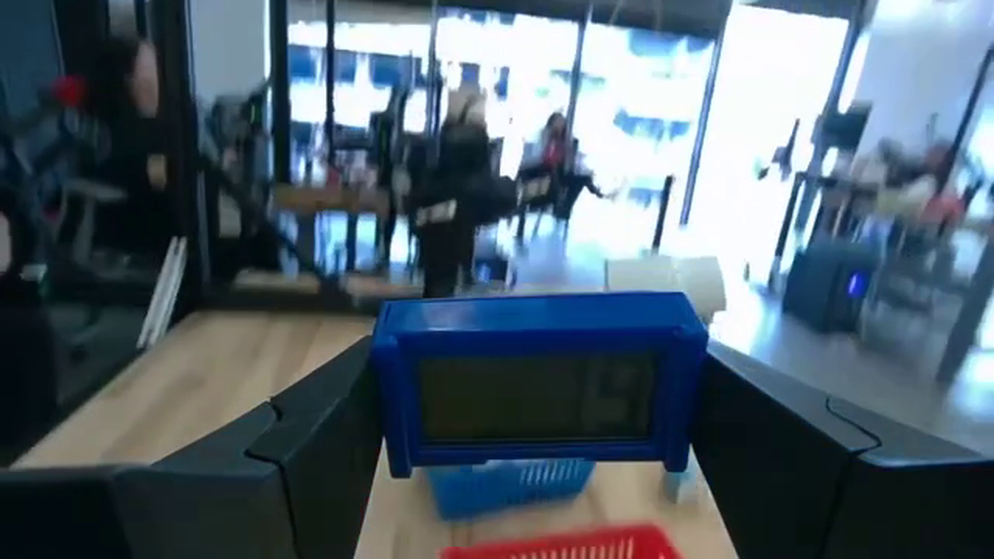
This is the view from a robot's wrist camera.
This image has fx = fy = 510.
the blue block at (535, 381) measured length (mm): 58
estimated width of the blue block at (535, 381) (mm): 32
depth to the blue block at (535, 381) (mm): 95
